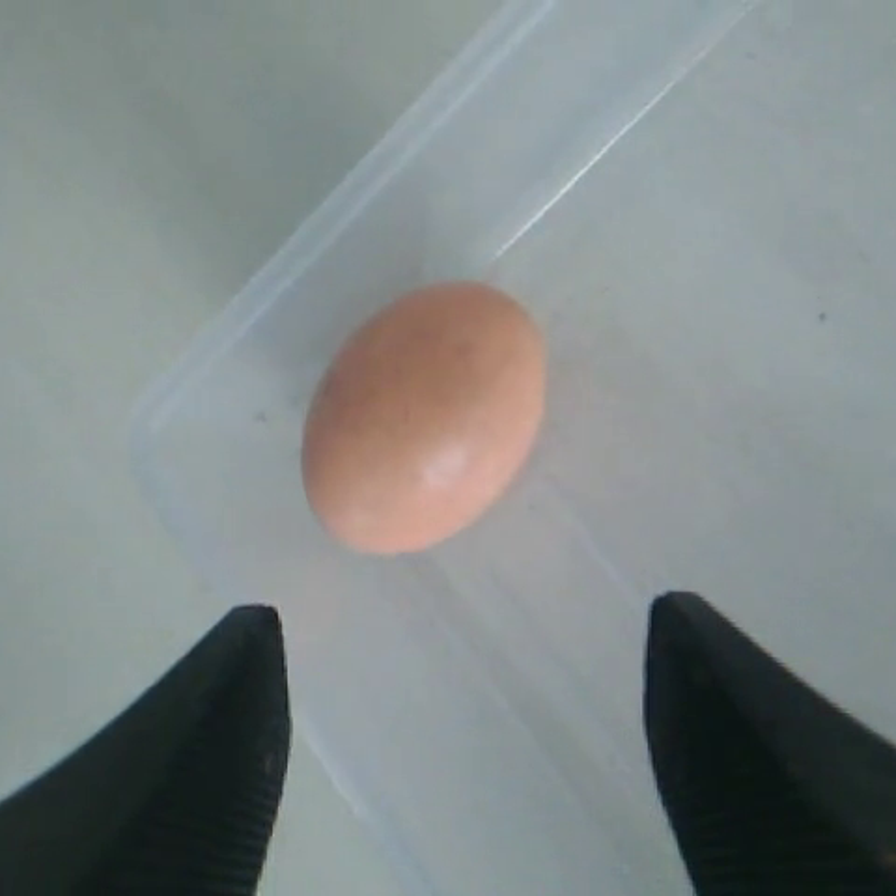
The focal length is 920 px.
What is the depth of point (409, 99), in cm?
21.6
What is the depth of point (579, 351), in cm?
20.0
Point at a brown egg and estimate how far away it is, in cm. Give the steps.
Pixel: (424, 415)
Edge pixels: (341, 541), (505, 295)
Size in pixels = √((505 - 341)² + (541 - 295)²) = 296 px
Physical size ≈ 5.8 cm
Distance from the camera = focal length × physical size / size in pixels = 920 × 5.8 / 296 = 18.0 cm
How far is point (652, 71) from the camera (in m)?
0.196
